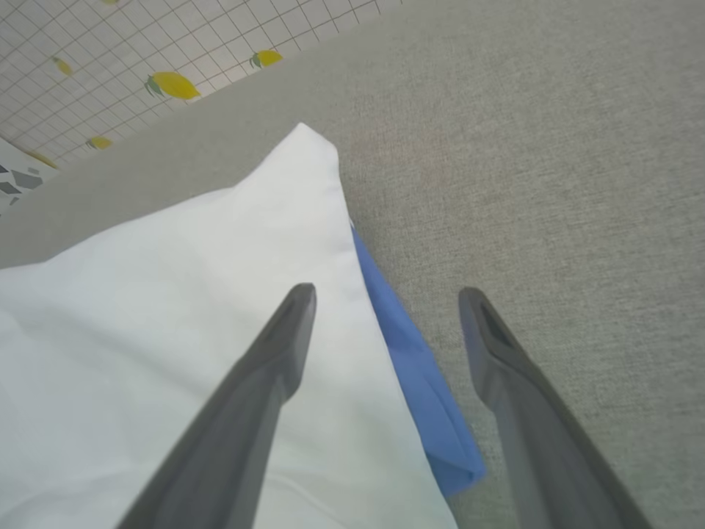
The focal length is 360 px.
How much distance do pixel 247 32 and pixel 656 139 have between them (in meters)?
0.857

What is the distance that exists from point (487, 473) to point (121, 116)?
1173mm

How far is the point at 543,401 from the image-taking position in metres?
0.067

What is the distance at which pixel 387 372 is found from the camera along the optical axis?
13.8 cm

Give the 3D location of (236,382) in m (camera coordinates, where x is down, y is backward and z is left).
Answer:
(0.024, -0.074, 0.023)

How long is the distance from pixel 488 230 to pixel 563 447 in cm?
11.6

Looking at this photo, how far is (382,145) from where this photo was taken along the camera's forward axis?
21.7 cm

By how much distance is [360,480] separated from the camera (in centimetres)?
13.5

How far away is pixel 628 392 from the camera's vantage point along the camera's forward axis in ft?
0.382

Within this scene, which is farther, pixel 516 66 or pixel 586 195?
pixel 516 66

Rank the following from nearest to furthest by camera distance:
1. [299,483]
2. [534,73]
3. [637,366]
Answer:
[637,366] → [299,483] → [534,73]

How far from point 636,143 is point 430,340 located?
0.413ft

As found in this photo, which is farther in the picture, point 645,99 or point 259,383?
point 645,99

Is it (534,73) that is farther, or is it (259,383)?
(534,73)

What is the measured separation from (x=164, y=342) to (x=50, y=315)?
9.4 centimetres

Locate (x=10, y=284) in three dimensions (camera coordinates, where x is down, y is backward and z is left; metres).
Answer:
(0.013, -0.243, 0.222)

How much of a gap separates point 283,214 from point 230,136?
0.545ft

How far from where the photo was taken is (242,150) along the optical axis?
0.281 metres

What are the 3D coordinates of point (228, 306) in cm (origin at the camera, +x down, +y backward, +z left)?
(2.0, -17.4, 5.8)

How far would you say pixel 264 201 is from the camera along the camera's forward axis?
0.176 metres

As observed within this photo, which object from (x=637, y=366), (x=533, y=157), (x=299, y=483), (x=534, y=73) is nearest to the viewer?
(x=637, y=366)

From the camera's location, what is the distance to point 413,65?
24.6 cm

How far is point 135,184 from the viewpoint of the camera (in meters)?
0.339
